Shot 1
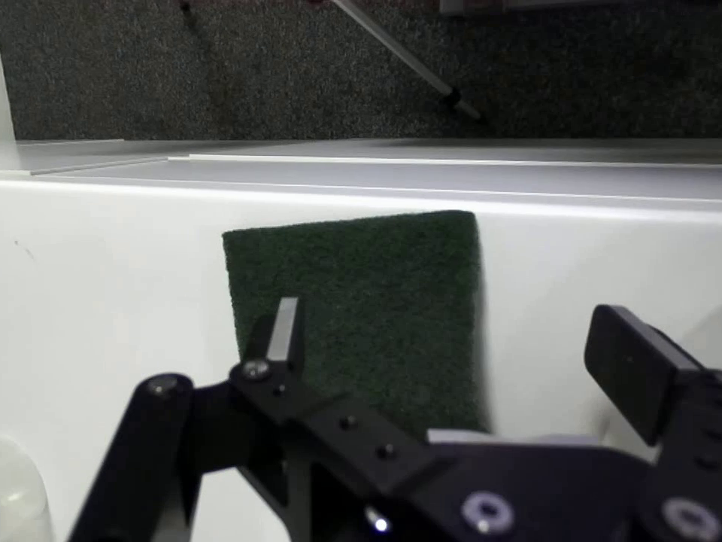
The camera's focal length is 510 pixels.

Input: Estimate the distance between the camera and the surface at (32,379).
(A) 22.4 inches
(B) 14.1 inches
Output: B
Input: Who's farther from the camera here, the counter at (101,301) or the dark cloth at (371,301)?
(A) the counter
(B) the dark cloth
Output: A
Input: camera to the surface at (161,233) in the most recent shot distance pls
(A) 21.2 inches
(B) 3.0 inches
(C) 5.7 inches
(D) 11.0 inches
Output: D
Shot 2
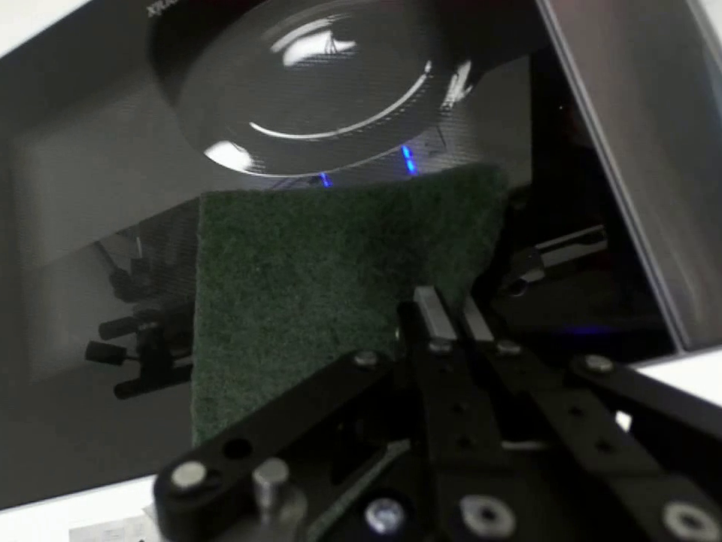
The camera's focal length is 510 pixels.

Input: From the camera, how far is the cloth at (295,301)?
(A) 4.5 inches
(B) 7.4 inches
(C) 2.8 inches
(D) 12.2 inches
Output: B
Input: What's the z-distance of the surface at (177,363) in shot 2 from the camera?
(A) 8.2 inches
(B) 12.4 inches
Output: A
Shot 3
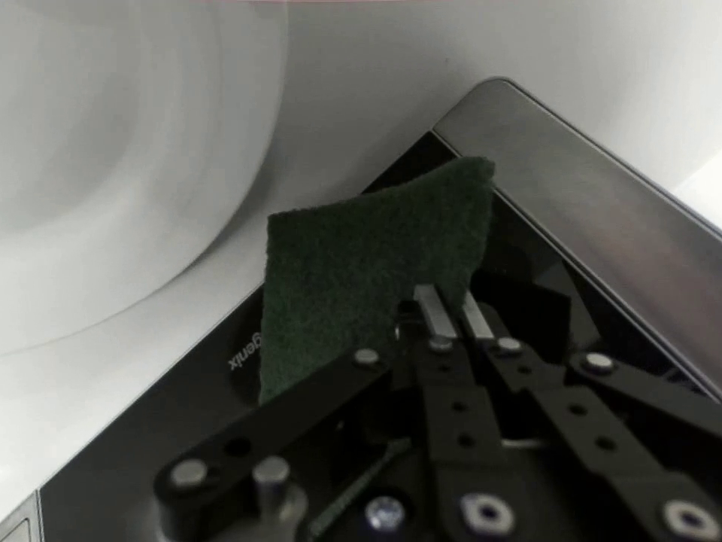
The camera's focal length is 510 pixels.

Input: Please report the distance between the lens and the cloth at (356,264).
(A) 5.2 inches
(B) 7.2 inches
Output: B
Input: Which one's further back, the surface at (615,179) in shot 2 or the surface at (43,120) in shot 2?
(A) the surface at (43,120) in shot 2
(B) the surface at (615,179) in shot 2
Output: A
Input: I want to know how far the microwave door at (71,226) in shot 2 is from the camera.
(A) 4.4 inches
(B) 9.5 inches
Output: B
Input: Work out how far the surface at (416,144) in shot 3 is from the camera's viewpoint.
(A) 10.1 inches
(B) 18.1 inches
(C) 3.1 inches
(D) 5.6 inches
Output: A
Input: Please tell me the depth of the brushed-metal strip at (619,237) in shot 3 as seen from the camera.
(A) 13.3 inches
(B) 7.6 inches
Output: B
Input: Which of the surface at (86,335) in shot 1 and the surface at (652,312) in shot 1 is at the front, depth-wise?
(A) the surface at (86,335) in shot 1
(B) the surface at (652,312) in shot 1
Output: B
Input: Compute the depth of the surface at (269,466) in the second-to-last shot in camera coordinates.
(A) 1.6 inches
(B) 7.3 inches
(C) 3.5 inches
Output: C
